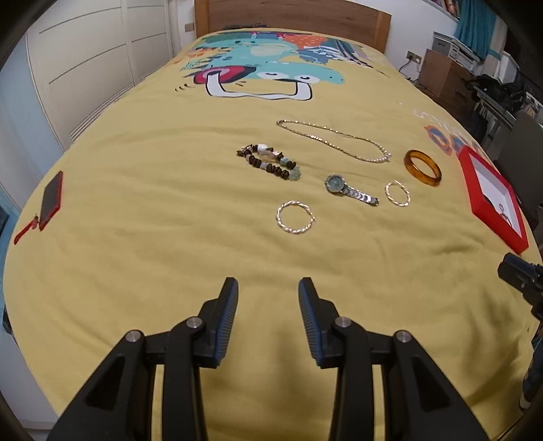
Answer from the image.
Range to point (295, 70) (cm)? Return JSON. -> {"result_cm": 50.0}
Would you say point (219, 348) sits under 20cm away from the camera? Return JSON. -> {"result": true}
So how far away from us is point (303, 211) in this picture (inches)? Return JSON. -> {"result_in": 8.7}
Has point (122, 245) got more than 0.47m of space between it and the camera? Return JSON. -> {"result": false}
